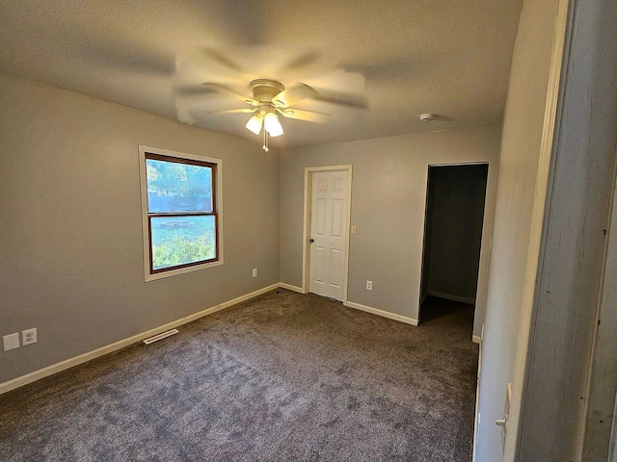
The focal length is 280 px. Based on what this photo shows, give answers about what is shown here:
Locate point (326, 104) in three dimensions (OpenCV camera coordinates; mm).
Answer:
(155, -1103, 2443)

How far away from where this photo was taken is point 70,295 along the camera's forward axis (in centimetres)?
246

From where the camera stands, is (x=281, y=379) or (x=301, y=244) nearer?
(x=281, y=379)

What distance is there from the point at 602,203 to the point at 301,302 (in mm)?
4007

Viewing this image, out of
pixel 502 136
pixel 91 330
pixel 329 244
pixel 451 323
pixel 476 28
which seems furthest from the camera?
pixel 329 244

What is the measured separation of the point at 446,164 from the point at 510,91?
1630 millimetres

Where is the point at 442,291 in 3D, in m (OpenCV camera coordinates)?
(2.22, 0.99, 4.63)

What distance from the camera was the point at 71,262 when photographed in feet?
8.00

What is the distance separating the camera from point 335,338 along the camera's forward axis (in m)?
3.12

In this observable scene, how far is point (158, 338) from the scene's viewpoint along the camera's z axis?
119 inches

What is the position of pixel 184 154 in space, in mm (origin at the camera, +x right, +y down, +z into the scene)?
(-1417, -877, 3213)

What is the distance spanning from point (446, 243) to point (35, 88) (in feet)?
16.8

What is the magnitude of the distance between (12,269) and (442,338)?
13.2ft

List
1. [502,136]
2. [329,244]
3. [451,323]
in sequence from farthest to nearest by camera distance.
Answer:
[329,244], [451,323], [502,136]

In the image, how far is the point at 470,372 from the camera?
8.30 ft

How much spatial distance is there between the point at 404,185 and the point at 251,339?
2.55 meters

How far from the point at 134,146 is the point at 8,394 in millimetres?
2250

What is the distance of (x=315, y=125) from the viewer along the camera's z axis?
3.11 meters

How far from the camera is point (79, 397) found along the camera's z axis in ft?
6.96

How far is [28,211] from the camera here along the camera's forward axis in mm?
2184

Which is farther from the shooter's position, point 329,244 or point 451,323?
point 329,244

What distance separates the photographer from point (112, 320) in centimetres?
274

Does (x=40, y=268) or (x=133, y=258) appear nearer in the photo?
(x=40, y=268)
